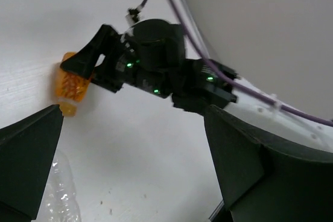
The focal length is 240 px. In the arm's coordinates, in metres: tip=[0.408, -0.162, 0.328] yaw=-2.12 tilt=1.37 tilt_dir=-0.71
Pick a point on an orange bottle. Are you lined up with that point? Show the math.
Orange bottle: pixel (71, 83)
Where the gripper would land, going straight down: (16, 157)
Offset right in the picture ≈ 0.057 m
Offset up in the picture ≈ 0.129 m
Picture right, in the arm's axes = (cos(yaw), sin(yaw)) = (cos(-2.12), sin(-2.12)) = (-0.522, -0.853)
Picture up, in the arm's axes = (-sin(yaw), cos(yaw)) = (0.853, -0.522)
Move = offset right · picture right + offset up · picture up = 0.057 · (-0.522, -0.853) + 0.129 · (0.853, -0.522) = (0.080, -0.116) m
New position = tip + move = (0.408, -0.162) + (0.080, -0.116) = (0.488, -0.278) m
Length of the move = √(0.080² + (-0.116)²) = 0.141 m
Lined up (within 0.02 m)? 0.141 ≥ 0.02, so no
